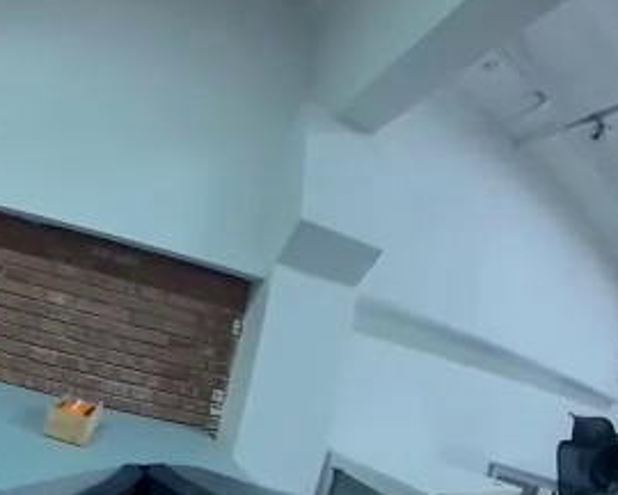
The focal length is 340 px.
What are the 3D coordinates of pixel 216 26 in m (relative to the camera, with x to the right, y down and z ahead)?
(-0.378, -1.151, 1.654)

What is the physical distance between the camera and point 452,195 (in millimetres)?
2258

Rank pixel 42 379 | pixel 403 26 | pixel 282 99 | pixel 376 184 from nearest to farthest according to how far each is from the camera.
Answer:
1. pixel 42 379
2. pixel 403 26
3. pixel 376 184
4. pixel 282 99

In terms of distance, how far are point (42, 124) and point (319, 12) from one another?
5.565 feet

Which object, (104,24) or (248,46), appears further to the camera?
(248,46)

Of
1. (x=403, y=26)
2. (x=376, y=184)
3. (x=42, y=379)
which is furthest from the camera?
(x=376, y=184)

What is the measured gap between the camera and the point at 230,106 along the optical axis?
155.8 centimetres

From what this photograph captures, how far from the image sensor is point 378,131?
1811 mm

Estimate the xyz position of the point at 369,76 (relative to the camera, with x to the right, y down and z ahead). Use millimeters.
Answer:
(272, -668, 1434)

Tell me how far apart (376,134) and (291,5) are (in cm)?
103.0

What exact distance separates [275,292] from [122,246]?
655 millimetres

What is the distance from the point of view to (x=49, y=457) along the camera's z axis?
1.678 feet

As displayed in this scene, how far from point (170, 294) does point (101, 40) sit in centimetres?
121.3

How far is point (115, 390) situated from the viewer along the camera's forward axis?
44.17 inches

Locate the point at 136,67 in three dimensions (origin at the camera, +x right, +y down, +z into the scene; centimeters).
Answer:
(-68.3, -83.2, 134.6)

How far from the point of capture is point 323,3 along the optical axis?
1972 millimetres

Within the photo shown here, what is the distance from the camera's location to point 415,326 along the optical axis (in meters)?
1.995

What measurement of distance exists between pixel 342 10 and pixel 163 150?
1205 mm

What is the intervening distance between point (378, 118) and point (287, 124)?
16.46 inches

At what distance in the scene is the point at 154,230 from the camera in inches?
48.28

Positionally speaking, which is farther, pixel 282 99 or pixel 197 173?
pixel 282 99

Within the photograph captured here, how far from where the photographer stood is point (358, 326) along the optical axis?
1.820m

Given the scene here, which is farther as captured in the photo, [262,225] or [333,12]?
[333,12]
